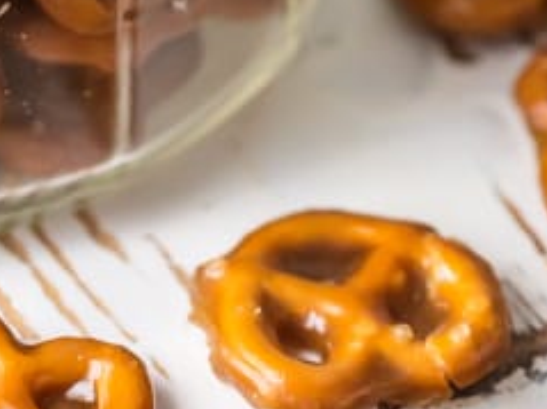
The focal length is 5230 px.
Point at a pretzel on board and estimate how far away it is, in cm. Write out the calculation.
Pixel: (351, 316)
Edge pixels: (202, 316), (506, 316)
Apparent size = 506 - 202 = 304 px
Real size ≈ 3.0 cm
Distance = focal length × real size / apparent size = 5230 × 3.0 / 304 = 51.6 cm
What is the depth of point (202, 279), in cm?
52.1
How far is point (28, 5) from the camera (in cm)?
50.7
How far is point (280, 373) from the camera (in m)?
0.51
